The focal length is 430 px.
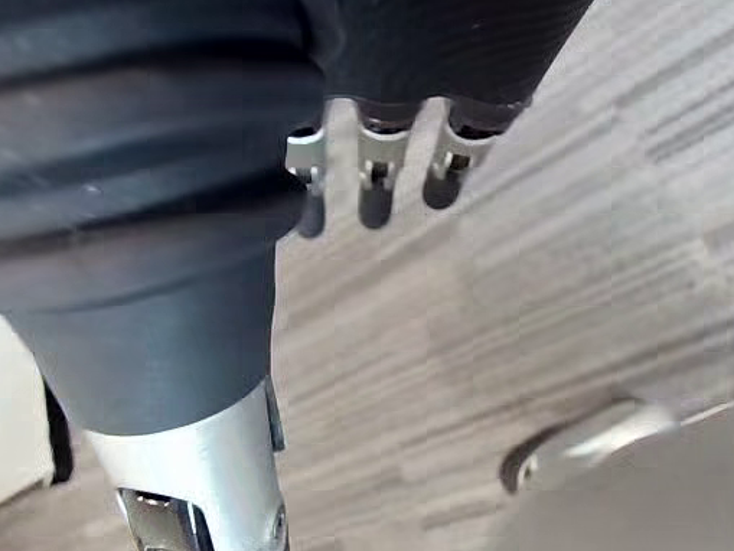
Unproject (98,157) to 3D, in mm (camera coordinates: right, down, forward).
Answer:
(-25, -11, 38)

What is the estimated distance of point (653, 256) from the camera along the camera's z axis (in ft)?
1.857

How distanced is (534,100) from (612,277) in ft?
0.888

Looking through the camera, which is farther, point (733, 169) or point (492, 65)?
point (733, 169)

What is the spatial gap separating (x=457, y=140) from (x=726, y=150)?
58.6cm

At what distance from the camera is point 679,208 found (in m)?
0.565

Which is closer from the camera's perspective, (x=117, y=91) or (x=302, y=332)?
(x=117, y=91)

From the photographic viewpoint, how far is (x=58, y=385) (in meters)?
0.055

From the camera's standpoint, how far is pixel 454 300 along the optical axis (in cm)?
65.7

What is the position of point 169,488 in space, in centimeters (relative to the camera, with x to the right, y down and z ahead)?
(-3.1, 3.3, 6.3)

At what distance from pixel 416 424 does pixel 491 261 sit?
0.263 metres

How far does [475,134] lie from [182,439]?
0.107m

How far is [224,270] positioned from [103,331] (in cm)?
1.6

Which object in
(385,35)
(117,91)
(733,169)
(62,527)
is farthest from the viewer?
(62,527)

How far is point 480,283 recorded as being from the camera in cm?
64.5

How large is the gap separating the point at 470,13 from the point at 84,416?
3.15 inches

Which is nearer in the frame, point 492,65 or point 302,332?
point 492,65

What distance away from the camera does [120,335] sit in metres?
0.049

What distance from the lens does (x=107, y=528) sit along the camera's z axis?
89.2cm

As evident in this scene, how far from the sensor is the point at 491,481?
1.942ft

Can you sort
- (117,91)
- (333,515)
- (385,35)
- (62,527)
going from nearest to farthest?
(117,91), (385,35), (333,515), (62,527)

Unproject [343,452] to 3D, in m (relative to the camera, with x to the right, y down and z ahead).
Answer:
(-0.038, 0.287, 0.689)

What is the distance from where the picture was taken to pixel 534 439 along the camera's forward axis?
1.909ft
